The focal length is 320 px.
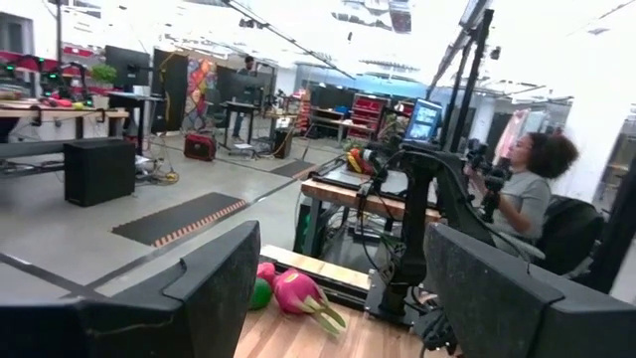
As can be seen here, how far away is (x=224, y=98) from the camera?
18.121 feet

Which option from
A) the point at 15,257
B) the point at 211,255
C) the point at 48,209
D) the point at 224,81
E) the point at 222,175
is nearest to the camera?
the point at 211,255

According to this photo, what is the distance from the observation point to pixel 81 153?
2.79 meters

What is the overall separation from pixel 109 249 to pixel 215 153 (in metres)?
3.19

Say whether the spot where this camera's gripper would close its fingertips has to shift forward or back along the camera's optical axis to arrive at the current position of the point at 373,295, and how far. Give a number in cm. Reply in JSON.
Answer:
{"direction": "forward", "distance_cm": 68.2}

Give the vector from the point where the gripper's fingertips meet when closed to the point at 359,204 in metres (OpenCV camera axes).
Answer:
(0.204, 0.105, 1.657)

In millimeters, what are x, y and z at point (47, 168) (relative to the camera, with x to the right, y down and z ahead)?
(-2567, -123, 2991)

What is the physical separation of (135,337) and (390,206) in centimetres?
174.6

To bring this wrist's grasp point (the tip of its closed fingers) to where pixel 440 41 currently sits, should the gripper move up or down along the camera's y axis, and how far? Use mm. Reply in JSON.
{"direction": "up", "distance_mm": 2175}

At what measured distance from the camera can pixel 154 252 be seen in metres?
2.42

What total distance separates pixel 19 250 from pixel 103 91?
196.9 centimetres

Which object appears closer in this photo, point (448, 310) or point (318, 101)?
point (448, 310)

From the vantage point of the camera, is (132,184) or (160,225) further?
(132,184)

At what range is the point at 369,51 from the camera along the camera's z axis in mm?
5167

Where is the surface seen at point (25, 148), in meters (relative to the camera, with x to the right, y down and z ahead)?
(-2.553, -0.285, 2.755)

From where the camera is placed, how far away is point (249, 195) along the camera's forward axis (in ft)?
13.11

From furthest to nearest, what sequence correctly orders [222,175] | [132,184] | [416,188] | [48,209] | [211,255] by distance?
[222,175] → [132,184] → [48,209] → [416,188] → [211,255]

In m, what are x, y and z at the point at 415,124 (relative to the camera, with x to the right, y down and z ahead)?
(0.886, -0.526, 2.976)

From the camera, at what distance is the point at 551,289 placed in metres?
0.06

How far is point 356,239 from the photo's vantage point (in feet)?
9.38

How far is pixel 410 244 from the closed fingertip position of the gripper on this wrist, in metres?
0.64

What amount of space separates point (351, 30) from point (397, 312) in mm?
5175

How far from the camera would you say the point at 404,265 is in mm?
707

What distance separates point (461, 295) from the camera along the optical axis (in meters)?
0.08

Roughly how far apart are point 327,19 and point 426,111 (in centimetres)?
304.7

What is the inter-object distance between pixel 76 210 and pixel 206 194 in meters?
1.25

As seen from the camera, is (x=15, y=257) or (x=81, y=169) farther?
(x=81, y=169)
